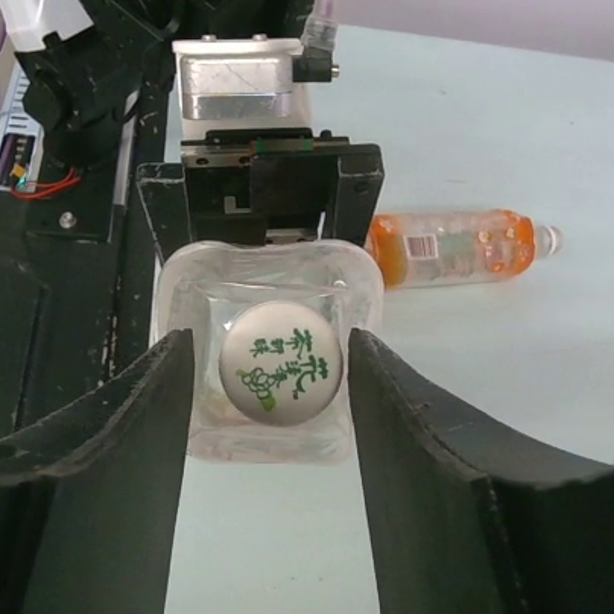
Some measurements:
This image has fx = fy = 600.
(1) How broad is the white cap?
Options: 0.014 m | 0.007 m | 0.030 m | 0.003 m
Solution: 0.030 m
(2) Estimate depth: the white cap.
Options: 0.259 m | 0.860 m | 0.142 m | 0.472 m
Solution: 0.142 m
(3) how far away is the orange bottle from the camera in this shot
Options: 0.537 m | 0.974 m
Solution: 0.537 m
